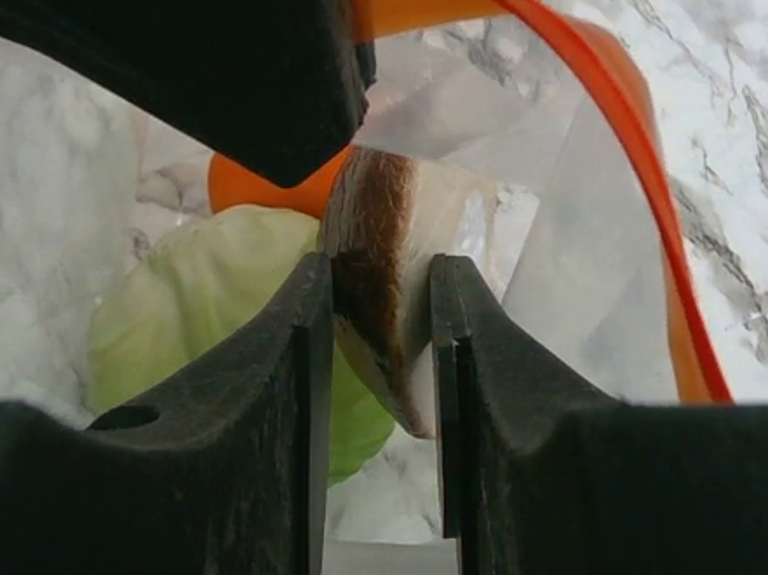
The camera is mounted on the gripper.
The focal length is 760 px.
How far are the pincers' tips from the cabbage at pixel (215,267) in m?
Approx. 0.078 meters.
